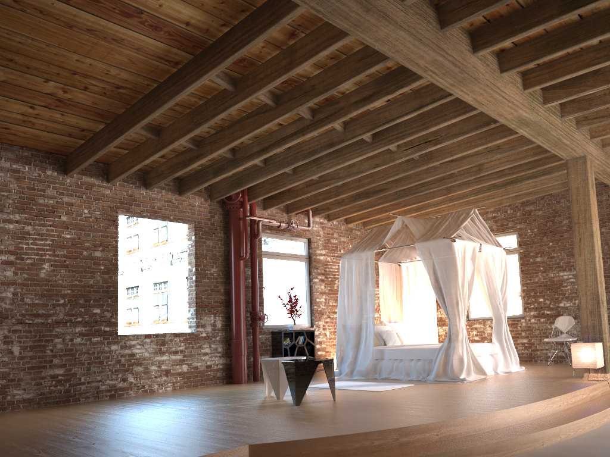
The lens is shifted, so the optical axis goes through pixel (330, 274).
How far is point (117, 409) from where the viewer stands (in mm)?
6225

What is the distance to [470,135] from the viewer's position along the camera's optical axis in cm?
702

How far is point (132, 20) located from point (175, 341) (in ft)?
16.2

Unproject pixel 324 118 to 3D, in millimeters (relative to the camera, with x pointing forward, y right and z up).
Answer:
(6353, -90, 1878)

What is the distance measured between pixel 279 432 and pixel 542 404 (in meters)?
2.82

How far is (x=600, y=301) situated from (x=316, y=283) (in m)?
5.26

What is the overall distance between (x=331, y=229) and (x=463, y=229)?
311 cm

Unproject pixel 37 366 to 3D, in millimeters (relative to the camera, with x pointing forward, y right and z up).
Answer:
(6728, -3751, -1184)

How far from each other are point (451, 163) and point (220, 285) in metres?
4.31

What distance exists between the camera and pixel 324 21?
475 cm

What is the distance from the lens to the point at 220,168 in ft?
25.5

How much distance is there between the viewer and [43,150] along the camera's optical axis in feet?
23.0

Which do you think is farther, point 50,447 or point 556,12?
point 556,12

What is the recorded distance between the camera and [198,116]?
6103 mm

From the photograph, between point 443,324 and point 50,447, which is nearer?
point 50,447

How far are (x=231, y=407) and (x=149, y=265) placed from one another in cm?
2688

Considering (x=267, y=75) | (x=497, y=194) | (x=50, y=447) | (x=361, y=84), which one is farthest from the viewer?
(x=497, y=194)

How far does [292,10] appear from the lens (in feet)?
13.7

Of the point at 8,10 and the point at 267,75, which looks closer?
the point at 8,10

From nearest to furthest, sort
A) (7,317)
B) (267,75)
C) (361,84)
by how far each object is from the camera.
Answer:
(267,75)
(361,84)
(7,317)

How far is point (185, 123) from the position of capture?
6293 millimetres

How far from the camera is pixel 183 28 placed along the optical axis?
15.3ft

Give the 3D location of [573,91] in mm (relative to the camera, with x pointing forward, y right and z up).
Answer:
(6080, 2800, 2115)
